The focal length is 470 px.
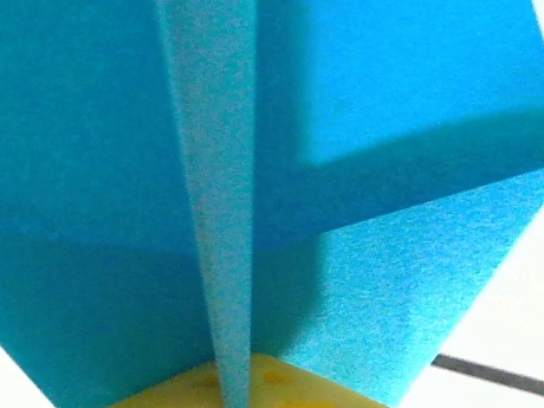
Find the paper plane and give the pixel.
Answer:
(88, 157)

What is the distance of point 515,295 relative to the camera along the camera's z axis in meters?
0.099

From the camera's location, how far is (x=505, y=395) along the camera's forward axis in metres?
0.105

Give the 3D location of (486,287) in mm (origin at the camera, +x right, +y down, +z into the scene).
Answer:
(44, 17, 101)

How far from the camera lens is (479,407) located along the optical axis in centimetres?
10.8

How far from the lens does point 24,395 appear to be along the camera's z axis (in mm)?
174

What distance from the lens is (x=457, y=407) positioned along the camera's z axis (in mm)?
110

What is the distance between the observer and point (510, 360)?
0.103 meters

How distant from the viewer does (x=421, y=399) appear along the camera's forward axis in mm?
112

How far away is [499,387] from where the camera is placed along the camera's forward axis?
0.345 feet
